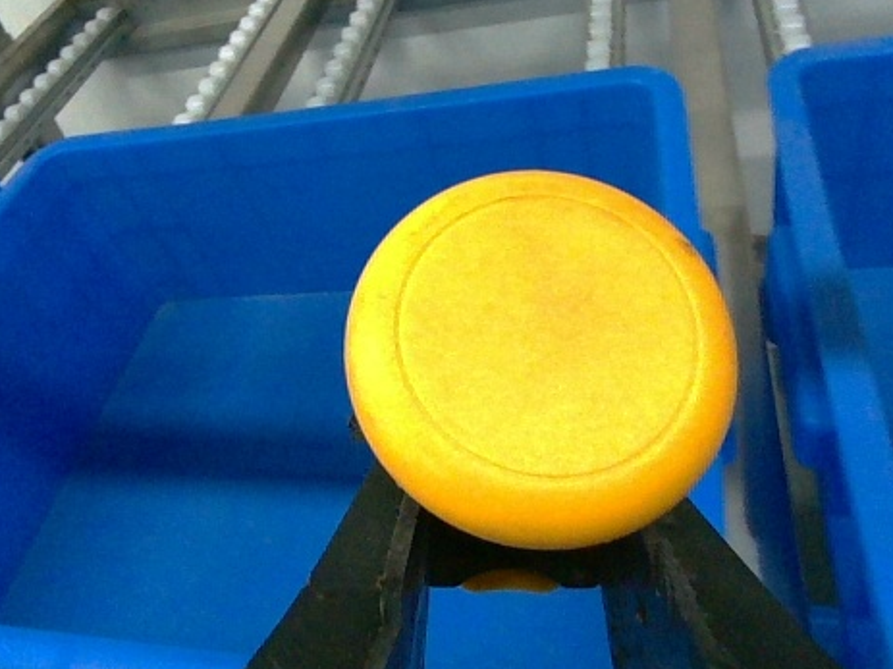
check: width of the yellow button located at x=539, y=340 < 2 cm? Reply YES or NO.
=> NO
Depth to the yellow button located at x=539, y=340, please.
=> 6.9 cm
